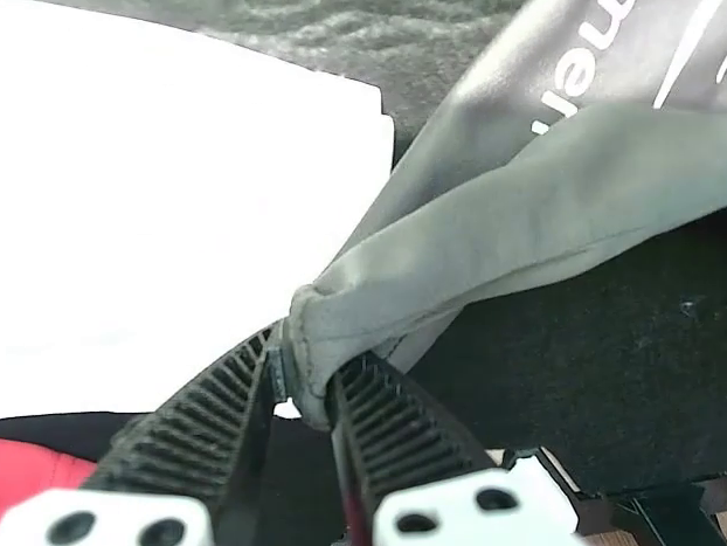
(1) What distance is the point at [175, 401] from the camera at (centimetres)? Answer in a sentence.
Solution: In camera coordinates, the point at [175, 401] has a depth of 10.2 centimetres.
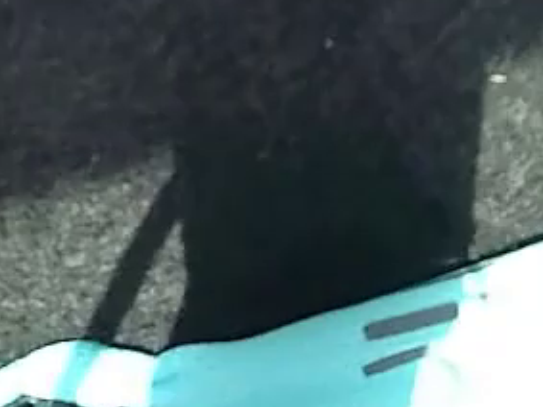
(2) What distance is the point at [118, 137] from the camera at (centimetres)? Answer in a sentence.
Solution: In camera coordinates, the point at [118, 137] has a depth of 9.6 centimetres.
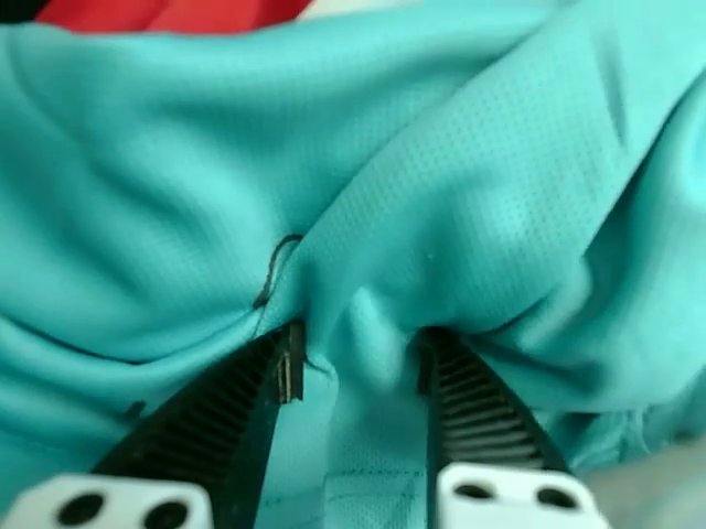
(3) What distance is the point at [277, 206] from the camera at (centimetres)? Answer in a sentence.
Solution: In camera coordinates, the point at [277, 206] has a depth of 11.7 centimetres.
